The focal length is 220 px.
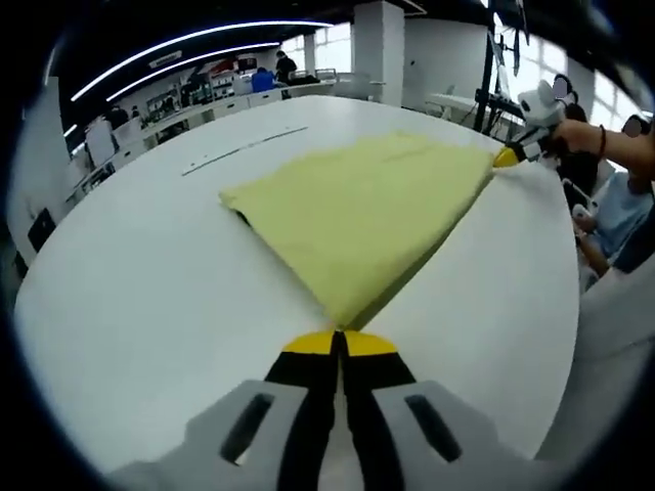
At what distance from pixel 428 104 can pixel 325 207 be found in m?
3.06

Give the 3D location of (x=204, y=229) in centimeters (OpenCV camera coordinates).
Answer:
(-14.7, -1.4, 20.6)

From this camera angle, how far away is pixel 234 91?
200.8 centimetres

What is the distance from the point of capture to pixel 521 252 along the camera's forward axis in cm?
16.4

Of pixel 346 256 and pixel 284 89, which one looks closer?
pixel 346 256

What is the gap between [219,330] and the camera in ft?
0.42

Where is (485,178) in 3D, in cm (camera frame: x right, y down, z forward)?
(23.3, -10.0, 27.1)

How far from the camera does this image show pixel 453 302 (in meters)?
0.14

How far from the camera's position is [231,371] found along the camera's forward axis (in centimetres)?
10.8

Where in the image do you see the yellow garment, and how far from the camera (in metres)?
(358, 210), 0.205 metres

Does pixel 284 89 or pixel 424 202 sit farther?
pixel 284 89

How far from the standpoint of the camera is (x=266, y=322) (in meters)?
0.14

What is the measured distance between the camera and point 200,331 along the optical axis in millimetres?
127

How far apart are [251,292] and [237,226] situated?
3.32 inches

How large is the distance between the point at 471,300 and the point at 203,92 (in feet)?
20.06

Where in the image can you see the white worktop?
(154, 298)

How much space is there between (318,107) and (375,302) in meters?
0.70

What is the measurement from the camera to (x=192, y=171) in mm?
325

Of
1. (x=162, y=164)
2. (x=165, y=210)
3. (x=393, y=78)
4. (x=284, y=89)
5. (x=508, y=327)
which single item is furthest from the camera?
(x=393, y=78)
